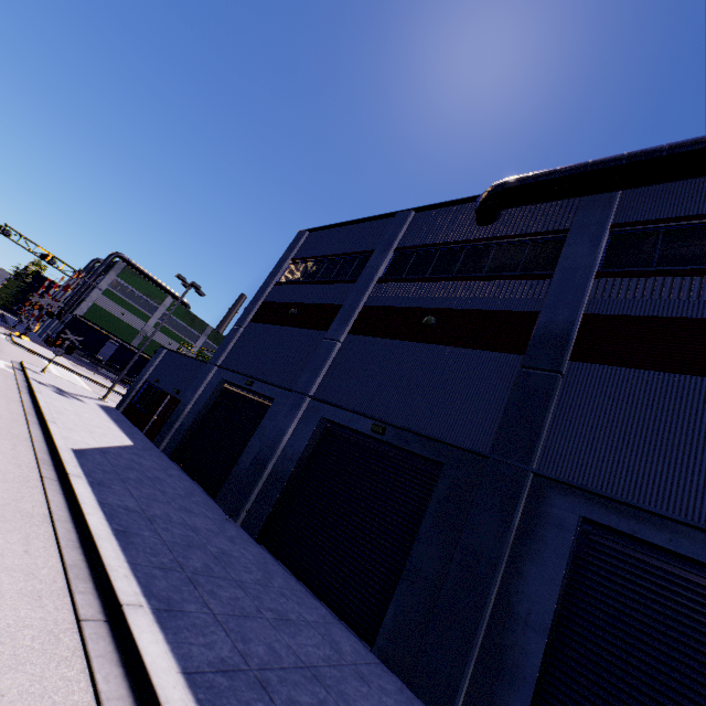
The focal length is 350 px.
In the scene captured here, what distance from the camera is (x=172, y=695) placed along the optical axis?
3838 mm

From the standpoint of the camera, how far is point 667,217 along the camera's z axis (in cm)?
951

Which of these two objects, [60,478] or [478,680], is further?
[60,478]

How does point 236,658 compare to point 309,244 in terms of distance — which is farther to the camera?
point 309,244

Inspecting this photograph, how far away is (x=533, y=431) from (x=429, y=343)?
443 centimetres

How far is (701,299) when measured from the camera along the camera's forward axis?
8.00 meters

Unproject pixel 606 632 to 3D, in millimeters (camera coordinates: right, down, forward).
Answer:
(4480, 4948, 6246)

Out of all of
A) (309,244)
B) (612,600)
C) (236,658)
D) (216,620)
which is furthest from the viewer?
(309,244)

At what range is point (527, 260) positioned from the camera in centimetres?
1152

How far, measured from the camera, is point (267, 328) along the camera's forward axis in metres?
18.4

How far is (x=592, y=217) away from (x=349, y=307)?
886 centimetres

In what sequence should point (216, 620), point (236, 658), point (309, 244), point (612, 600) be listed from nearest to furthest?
point (236, 658)
point (216, 620)
point (612, 600)
point (309, 244)

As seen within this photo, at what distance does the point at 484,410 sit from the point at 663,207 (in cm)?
752

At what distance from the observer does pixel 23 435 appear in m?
10.2

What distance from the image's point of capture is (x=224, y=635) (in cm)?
542

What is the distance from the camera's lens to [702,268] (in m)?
8.34

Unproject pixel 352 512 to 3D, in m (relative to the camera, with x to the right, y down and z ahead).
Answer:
(-0.02, 4.64, 10.27)

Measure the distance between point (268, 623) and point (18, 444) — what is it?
27.0 ft

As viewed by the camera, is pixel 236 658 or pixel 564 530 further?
pixel 564 530

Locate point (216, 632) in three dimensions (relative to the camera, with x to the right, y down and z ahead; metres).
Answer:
(-2.08, 4.28, 5.40)

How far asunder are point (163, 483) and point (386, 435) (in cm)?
772

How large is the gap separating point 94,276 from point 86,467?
2053 inches

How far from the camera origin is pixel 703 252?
340 inches
